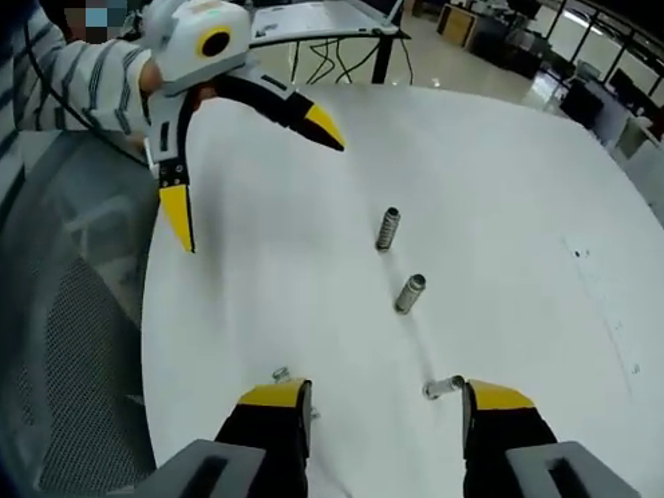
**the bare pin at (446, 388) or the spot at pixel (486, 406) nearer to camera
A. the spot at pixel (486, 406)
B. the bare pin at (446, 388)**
A

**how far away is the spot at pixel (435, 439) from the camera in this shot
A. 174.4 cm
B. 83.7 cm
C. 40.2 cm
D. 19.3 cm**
D

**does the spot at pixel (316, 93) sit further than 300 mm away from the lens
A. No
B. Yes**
B

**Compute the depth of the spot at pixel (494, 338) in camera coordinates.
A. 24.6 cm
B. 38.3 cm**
A

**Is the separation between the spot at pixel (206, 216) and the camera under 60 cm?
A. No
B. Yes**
B

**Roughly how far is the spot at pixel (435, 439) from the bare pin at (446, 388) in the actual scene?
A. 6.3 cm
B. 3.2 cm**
A

